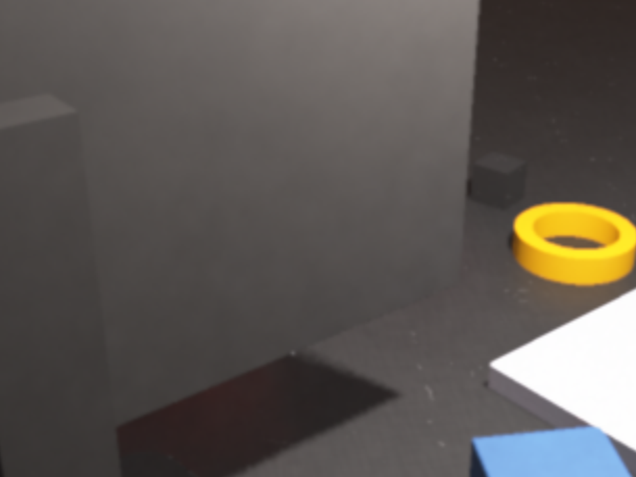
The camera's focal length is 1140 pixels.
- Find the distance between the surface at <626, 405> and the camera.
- Around 733 millimeters.
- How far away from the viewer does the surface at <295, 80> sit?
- Around 574 millimeters.
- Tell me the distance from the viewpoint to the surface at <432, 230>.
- Around 680 millimeters.
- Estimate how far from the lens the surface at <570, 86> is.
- Around 1362 millimeters.
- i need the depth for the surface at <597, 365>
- Around 777 millimeters.
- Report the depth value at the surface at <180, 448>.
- Around 731 millimeters.
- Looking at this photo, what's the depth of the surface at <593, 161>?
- Around 1157 millimeters.
